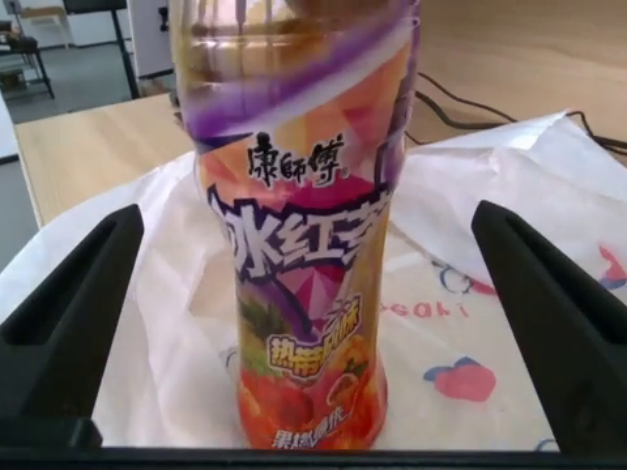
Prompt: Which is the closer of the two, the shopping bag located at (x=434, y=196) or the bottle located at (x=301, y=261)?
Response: The bottle.

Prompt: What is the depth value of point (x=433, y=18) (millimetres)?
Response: 514 mm.

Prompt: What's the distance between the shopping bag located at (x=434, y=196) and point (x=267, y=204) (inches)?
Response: 8.2 in.

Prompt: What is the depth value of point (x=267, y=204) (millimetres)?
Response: 102 mm.

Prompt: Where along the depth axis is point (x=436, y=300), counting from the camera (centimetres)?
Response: 24.5 cm.

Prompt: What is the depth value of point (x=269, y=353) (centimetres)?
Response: 13.3 cm.

